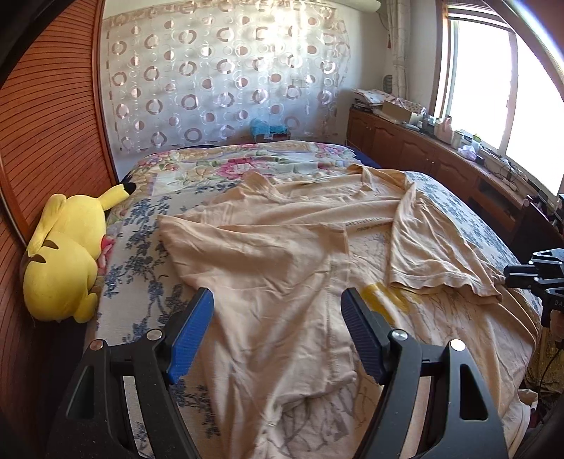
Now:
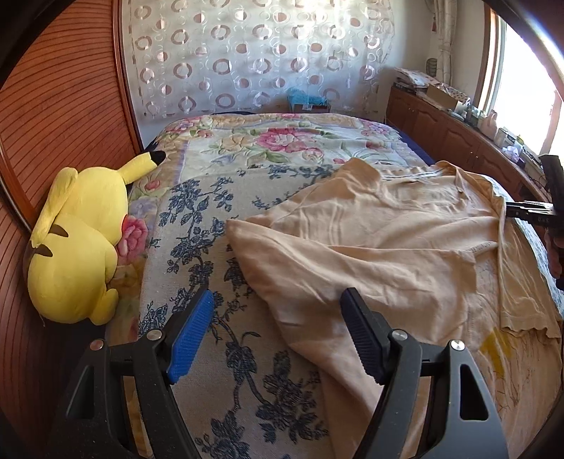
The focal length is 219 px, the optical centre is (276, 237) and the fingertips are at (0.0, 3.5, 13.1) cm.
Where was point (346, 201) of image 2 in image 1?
[237, 201]
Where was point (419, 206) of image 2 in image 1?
[304, 198]
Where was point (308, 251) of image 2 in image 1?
[198, 228]
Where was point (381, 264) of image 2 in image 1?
[247, 234]
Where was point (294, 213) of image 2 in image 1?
[200, 210]
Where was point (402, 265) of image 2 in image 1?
[265, 234]
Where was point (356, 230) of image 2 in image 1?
[244, 219]
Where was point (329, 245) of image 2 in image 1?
[215, 225]
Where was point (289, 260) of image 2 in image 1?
[184, 231]
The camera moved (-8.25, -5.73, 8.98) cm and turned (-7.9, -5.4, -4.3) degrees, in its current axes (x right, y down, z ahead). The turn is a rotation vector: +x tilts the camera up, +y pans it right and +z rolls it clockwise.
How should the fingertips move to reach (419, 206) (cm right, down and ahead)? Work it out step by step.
Same point in image 1: (304, 198)
Lens distortion: too large to triangulate
Estimated depth ~ 20.2 cm
Right of the camera ~ 15.8 cm
Down from the camera ~ -3.5 cm
Offset = (right, down, depth) - fingertips = (15.8, -3.5, 20.2) - (0.0, 3.5, 13.1) = (15.8, -7.0, 7.1) cm
Would closing now pinch that exact spot? no
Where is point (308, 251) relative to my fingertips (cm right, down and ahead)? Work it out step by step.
Same point in image 1: (198, 228)
Lens distortion: small
With the camera's turn undone = (198, 228) rotated by (7.9, 5.4, 4.3) degrees = (221, 193)
Disparity in x = 221 - 308 = -87 px
Pixels from centre = 221 - 276 = -55 px
Depth = (focal length * move right - pixels from centre * move ahead) / disparity = (219 * (-8.25) - (-55) * 8.98) / (-87) = (-1806.75 - (-493.9)) / (-87) = -1312.85 / (-87) = 15.1 cm
Right of the camera = (x - centre x) * depth / focal length = (308 - 276) * 15.1 / 219 = 2.2 cm
Down from the camera = (y - centre y) * depth / focal length = (251 - 237) * 15.1 / 219 = 1.0 cm
Offset = (right, down, depth) - fingertips = (2.2, 1.0, 15.1) - (0.0, 3.5, 13.1) = (2.2, -2.5, 2.0) cm
Would closing now pinch that exact spot? no
